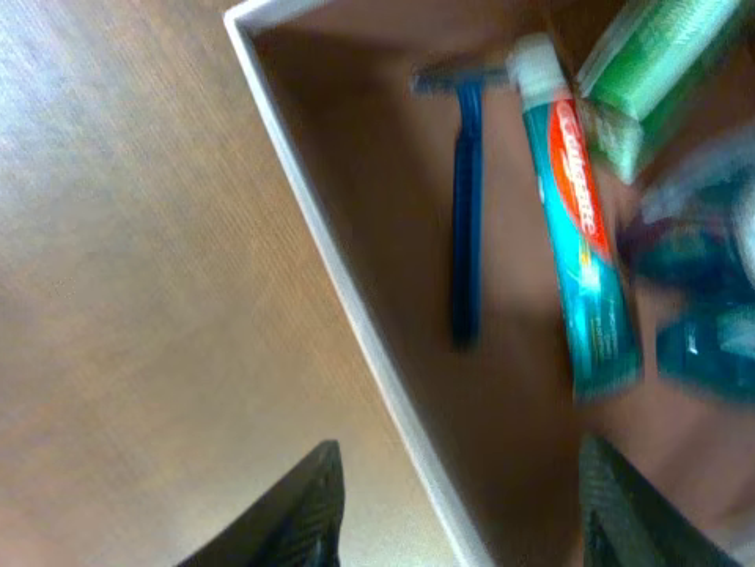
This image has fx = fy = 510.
**From this vantage point, how far off is the teal toothpaste tube at column 598, row 329?**
Estimated at 22.4 centimeters.

**right shift needed to reach the teal toothpaste tube at column 598, row 329?**
Yes

